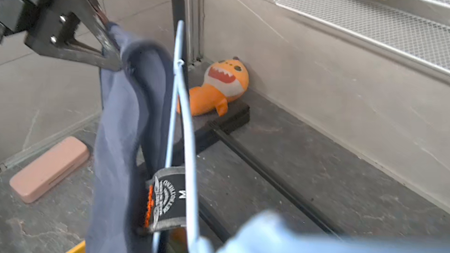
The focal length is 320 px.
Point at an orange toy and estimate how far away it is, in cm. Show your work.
Position in the image: (225, 82)
Edges: (205, 77), (231, 101)
Size in the image = √((231 − 205)² + (101 − 77)²) = 35 px
Real size ≈ 8.8 cm
Distance = focal length × real size / size in the image = 320 × 8.8 / 35 = 80.5 cm
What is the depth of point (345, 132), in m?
0.751
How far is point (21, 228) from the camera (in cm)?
61.5
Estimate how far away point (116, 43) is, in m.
0.288
